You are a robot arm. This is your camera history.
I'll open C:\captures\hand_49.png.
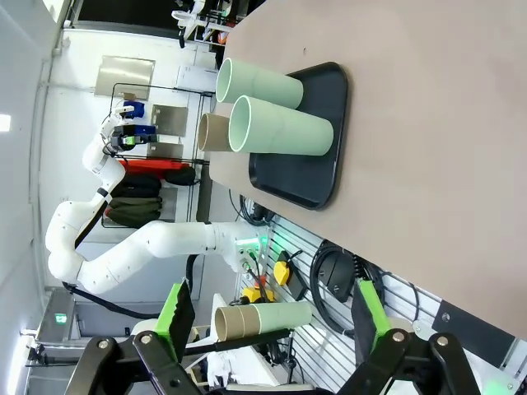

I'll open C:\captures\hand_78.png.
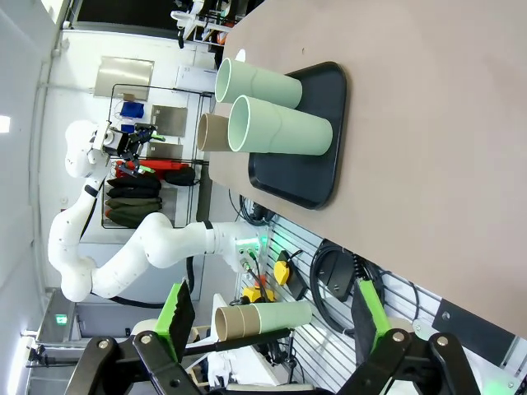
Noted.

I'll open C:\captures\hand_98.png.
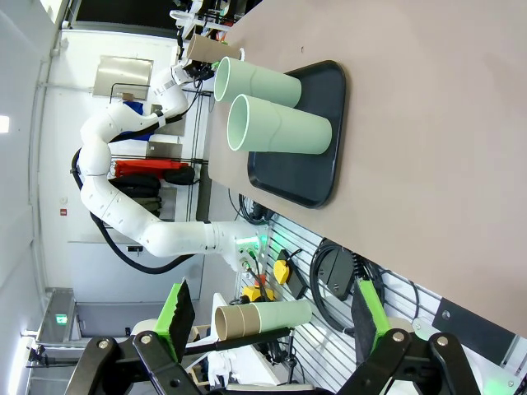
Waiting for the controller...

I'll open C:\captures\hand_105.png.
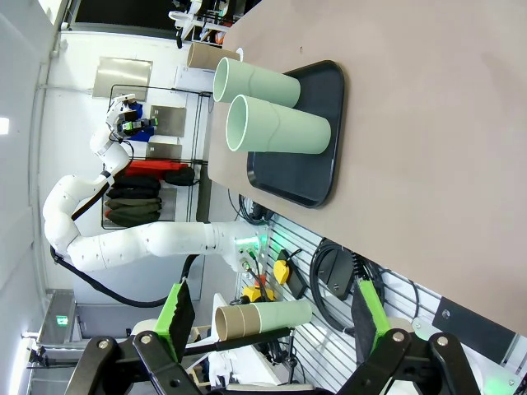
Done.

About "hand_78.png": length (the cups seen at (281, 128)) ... 17.3 centimetres
